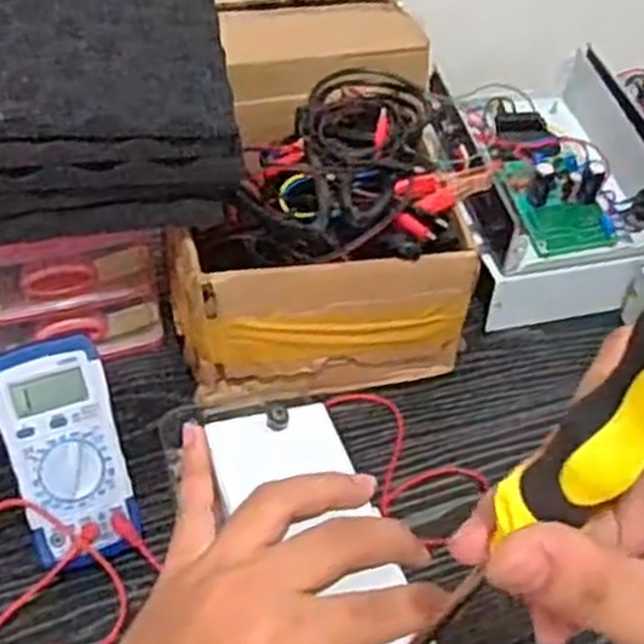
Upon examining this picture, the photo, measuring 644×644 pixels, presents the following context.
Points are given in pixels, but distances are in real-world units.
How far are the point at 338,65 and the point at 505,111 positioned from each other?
0.327m

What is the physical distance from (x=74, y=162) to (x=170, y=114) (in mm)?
63

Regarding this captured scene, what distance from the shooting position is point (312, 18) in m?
1.096

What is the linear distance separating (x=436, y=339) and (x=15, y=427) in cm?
29.4

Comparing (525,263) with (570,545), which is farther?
(525,263)

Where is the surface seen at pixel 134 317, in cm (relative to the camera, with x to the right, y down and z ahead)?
(-14.2, -0.4, 70.2)

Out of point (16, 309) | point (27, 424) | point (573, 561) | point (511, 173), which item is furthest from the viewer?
point (511, 173)

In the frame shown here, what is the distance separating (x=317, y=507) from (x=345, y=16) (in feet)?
2.787

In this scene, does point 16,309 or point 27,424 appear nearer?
point 27,424

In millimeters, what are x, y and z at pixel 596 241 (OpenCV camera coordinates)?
(224, -66, 718)

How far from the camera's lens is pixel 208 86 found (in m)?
0.572

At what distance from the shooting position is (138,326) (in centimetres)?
70.3

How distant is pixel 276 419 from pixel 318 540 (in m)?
0.076

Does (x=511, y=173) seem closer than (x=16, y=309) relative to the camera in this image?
No

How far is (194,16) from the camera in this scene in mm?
613

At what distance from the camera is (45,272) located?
64.5 cm

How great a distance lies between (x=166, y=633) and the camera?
1.118ft

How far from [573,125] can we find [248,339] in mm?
390

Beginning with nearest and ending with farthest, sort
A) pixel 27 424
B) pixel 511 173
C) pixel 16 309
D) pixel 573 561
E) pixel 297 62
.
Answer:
pixel 573 561, pixel 27 424, pixel 16 309, pixel 511 173, pixel 297 62

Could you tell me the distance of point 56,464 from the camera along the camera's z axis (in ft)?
1.879

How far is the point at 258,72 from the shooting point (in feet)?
3.559

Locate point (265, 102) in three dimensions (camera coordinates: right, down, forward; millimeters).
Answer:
(-63, -249, 1025)

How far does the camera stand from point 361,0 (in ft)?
3.725
